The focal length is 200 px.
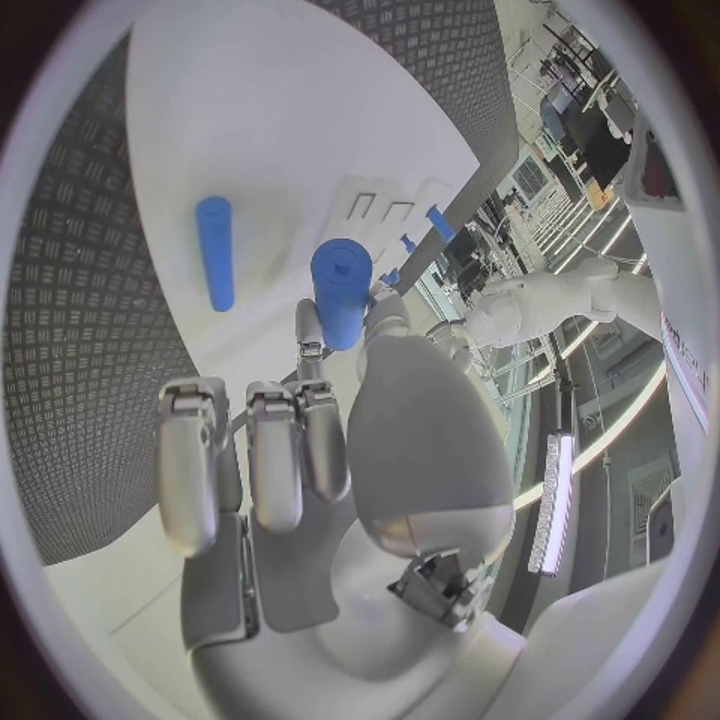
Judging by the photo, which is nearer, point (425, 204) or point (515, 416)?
point (425, 204)

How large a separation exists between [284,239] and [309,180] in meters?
0.035

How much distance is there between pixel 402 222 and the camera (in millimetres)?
210

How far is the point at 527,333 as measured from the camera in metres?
0.307

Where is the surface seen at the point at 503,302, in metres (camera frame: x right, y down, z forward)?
(0.284, -0.087, 0.316)

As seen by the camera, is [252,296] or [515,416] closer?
[252,296]

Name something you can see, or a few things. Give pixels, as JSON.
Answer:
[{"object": "board", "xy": [270, 135]}, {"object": "blue peg", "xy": [341, 290]}]

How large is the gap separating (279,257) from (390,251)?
0.176 metres

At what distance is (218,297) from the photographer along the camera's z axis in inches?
3.52

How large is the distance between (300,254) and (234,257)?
0.054 m

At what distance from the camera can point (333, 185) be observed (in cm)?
10.8

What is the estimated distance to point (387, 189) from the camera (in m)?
0.146

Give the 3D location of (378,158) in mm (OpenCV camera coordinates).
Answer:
(17, -110, 111)

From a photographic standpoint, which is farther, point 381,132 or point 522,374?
point 522,374

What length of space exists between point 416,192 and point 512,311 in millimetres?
275

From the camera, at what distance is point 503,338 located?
32.5cm

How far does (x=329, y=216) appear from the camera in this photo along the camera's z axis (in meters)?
0.129

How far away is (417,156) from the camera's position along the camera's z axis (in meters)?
0.132
